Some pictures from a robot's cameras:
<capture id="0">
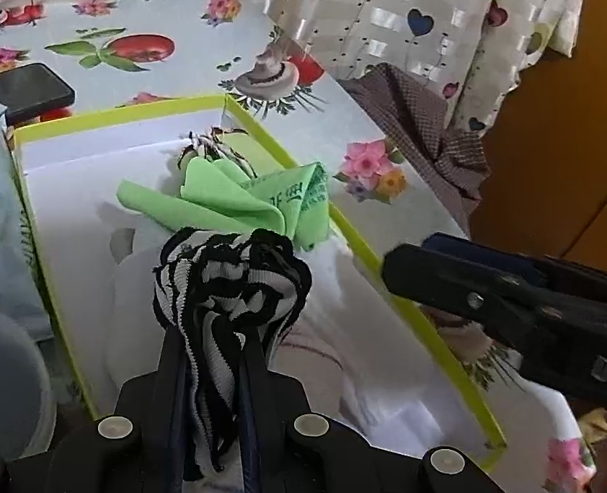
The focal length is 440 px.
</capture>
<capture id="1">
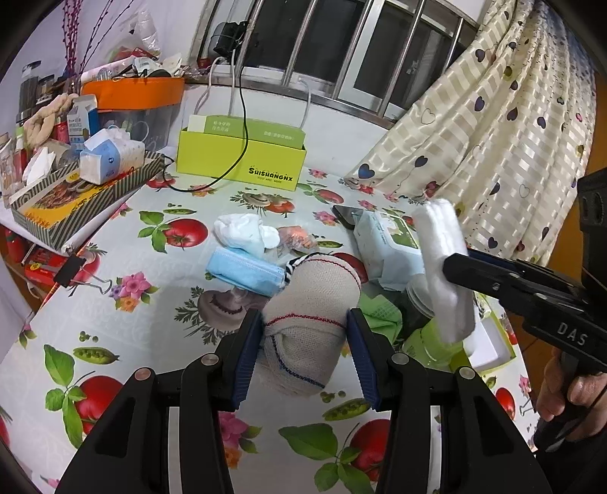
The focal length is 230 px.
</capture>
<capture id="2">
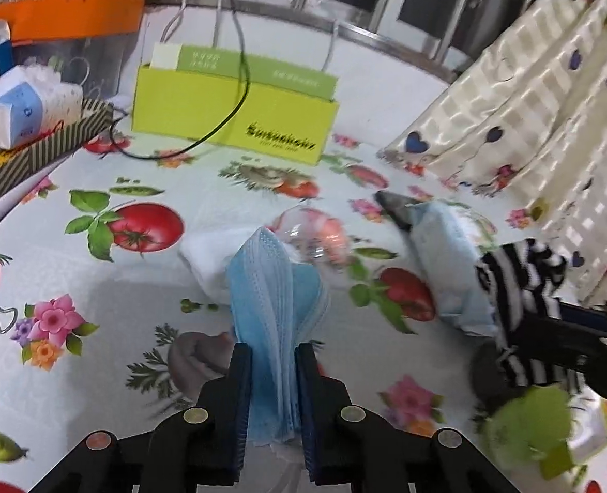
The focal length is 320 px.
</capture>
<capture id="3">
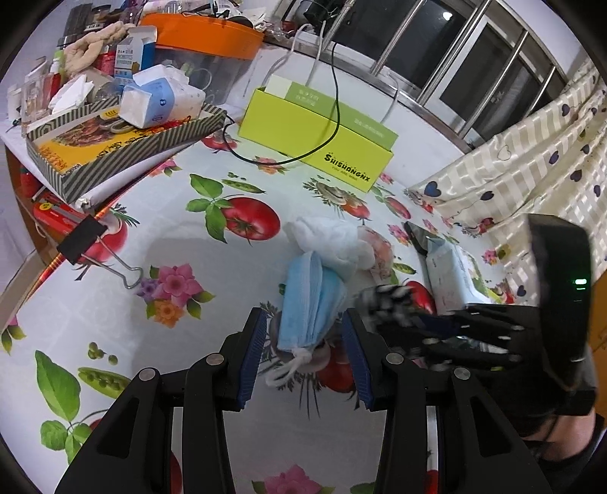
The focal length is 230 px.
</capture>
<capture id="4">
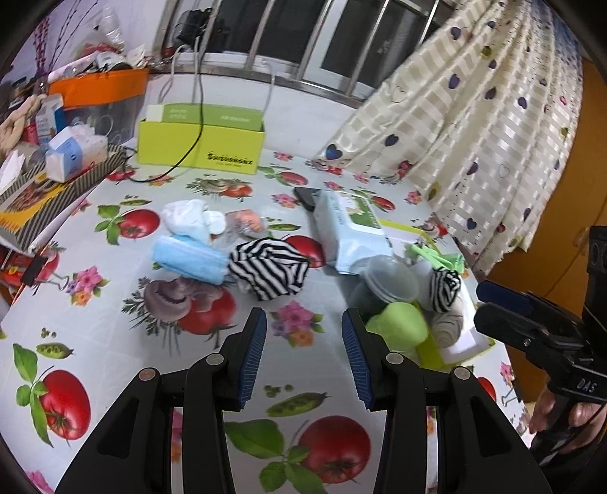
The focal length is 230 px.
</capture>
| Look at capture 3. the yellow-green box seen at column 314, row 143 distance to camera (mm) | 373 |
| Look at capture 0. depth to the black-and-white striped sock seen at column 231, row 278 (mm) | 119 |
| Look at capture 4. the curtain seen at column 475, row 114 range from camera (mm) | 487 |
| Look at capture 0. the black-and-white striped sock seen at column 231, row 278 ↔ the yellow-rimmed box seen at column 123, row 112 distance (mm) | 190 |
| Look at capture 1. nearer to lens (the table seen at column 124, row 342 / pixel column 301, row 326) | pixel column 301, row 326 |
